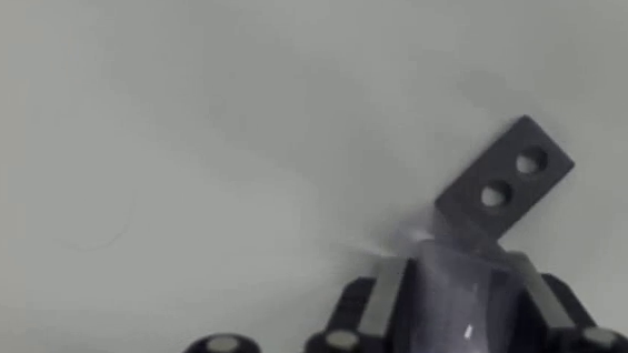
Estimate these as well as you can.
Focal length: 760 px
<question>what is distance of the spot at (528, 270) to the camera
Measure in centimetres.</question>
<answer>approx. 15.6 centimetres</answer>
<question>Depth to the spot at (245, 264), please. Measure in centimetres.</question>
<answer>approx. 16.1 centimetres</answer>
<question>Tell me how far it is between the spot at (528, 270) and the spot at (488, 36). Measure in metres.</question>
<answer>approx. 0.048 metres</answer>
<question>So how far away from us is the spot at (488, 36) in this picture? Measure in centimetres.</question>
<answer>approx. 15.6 centimetres</answer>
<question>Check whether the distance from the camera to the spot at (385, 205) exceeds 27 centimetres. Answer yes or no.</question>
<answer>no</answer>
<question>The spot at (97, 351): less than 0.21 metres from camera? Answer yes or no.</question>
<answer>yes</answer>
